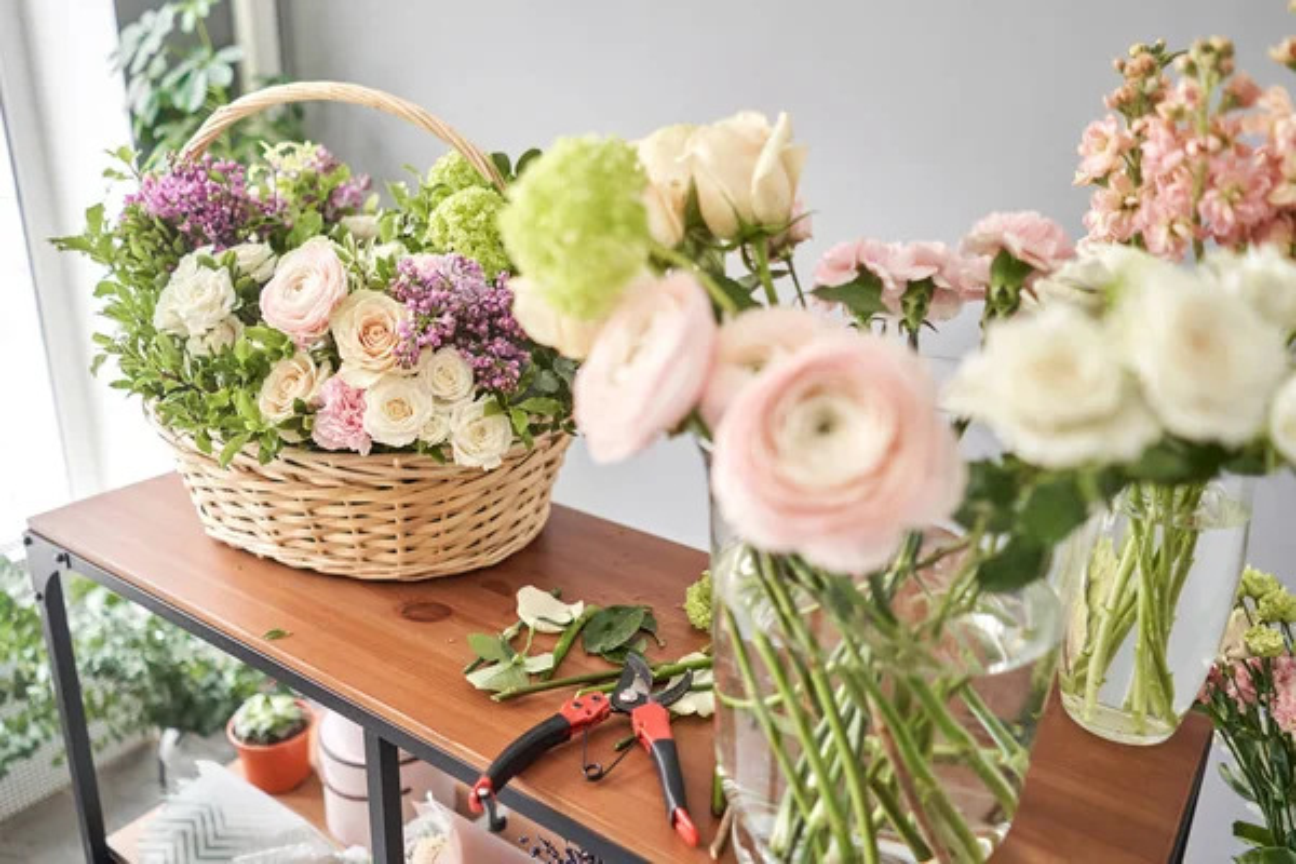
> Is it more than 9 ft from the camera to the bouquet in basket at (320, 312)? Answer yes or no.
no
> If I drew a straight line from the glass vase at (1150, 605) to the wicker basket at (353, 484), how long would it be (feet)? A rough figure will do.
2
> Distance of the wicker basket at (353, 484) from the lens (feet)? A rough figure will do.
4
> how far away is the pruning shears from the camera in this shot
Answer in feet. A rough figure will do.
4
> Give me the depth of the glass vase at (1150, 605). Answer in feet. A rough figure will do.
4
